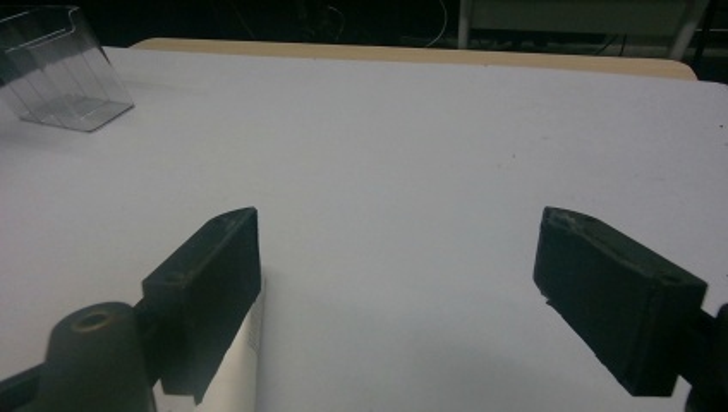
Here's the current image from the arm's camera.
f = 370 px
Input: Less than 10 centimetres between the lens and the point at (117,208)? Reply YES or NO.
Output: NO
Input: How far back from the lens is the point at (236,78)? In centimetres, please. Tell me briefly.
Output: The point at (236,78) sits 43 centimetres from the camera.
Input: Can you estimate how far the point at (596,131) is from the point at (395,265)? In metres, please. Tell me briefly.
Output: Between the point at (395,265) and the point at (596,131), the distance is 0.20 metres.
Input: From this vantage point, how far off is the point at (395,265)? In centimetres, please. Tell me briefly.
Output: From where the picture was taken, the point at (395,265) is about 21 centimetres away.
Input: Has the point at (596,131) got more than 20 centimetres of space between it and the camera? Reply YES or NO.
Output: YES
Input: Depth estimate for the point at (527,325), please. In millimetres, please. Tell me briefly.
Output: From the viewpoint of this photo, the point at (527,325) is 178 millimetres away.
